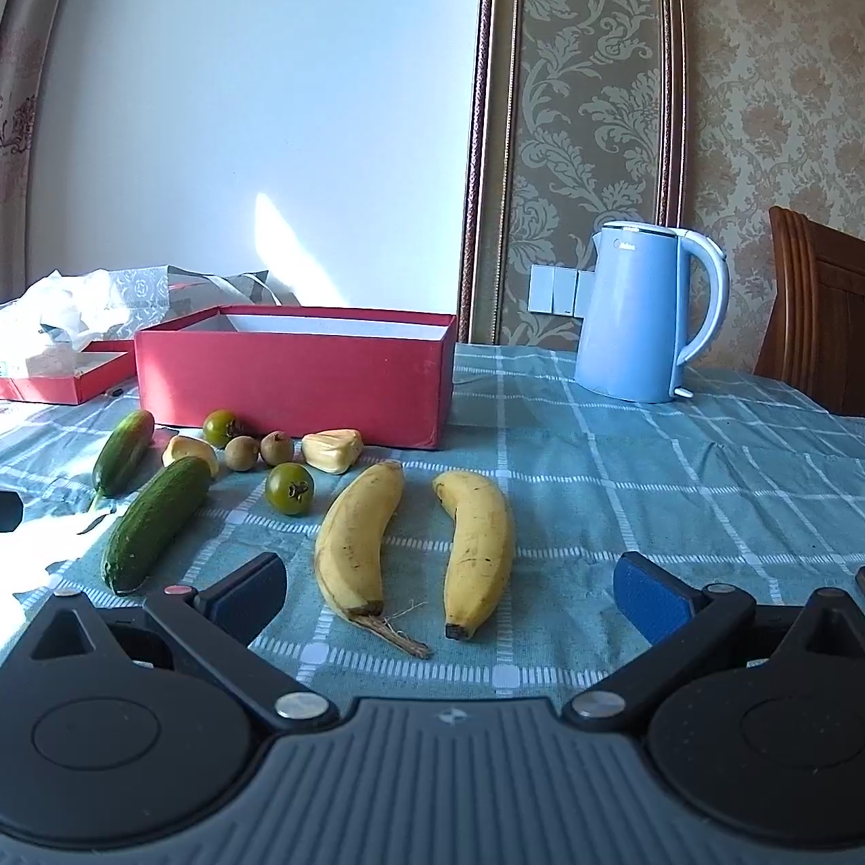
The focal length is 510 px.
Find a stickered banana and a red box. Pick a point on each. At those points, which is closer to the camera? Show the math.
Stickered banana: at (484, 542), depth ~ 26.9 cm
Red box: at (375, 374), depth ~ 41.6 cm
Comparison: 26.9 < 41.6
Closer to the camera: stickered banana
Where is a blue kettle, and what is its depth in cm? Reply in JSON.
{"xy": [634, 350], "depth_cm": 61.5}
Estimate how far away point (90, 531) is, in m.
0.277
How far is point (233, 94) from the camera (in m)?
0.867
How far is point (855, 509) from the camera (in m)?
0.376
